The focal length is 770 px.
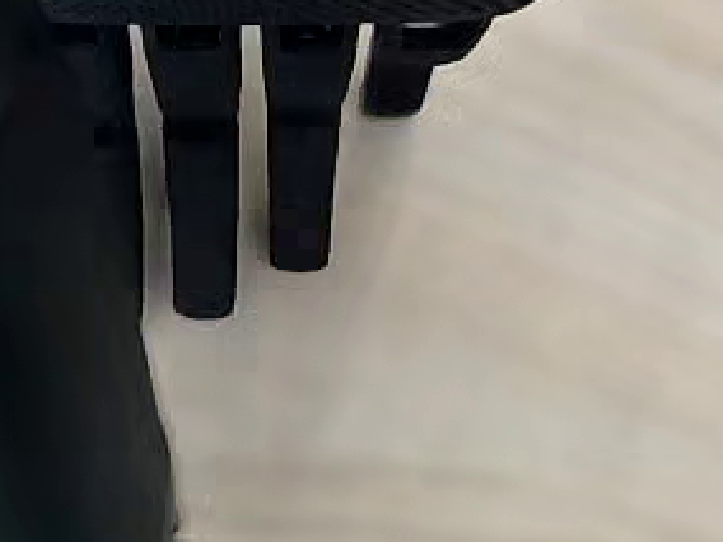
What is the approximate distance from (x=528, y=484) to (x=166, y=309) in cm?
11.7

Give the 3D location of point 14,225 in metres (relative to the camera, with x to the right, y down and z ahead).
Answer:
(-0.025, -0.003, 0.052)

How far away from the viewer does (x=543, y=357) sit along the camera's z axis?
8.62 inches

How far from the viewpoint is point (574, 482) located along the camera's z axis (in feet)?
0.760

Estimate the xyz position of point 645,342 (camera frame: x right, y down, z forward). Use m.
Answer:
(0.081, 0.020, 0.234)

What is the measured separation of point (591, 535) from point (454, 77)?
0.141m

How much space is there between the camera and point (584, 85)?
20.9cm

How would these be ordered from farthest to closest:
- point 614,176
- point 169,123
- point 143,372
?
point 614,176 → point 169,123 → point 143,372

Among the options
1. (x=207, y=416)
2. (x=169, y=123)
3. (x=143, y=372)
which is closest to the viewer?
(x=143, y=372)

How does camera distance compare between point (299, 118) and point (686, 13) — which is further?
point (686, 13)

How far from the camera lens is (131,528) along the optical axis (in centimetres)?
6.7

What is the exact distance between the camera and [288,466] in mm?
190

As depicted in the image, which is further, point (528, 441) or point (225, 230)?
point (528, 441)

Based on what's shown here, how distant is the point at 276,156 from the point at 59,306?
0.345 feet

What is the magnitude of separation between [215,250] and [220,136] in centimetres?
2.8

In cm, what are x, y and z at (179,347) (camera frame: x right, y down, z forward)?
(-4.2, 1.7, 17.3)

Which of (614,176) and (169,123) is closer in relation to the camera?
(169,123)

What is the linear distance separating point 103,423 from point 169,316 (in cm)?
11.0

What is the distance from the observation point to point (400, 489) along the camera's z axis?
0.676ft

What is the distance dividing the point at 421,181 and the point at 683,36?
3.45 inches

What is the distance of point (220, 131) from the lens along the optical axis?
146 mm

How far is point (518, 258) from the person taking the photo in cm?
21.0

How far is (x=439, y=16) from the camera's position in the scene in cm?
8.3
